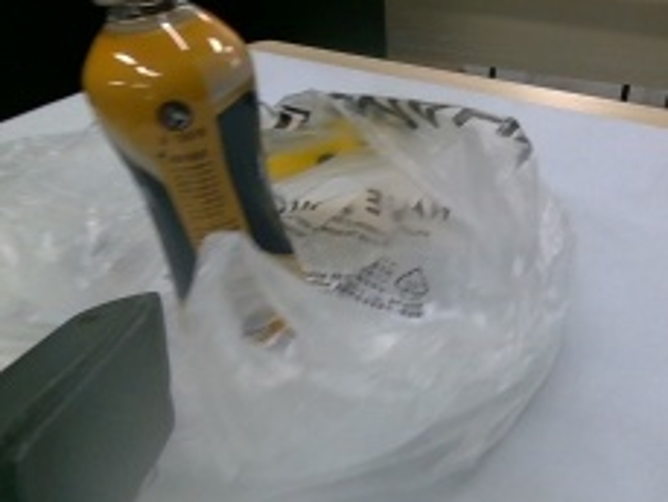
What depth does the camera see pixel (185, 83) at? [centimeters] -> Somewhere near 21.4 centimeters.
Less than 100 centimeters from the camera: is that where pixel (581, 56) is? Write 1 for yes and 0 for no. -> 0
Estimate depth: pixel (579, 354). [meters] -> About 0.244 meters from the camera.
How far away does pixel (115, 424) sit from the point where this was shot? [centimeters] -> Roughly 7.6 centimeters from the viewpoint.
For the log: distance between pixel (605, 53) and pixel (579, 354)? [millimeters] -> I'd say 1452 millimeters.
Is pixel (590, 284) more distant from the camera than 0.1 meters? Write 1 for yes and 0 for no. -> 1
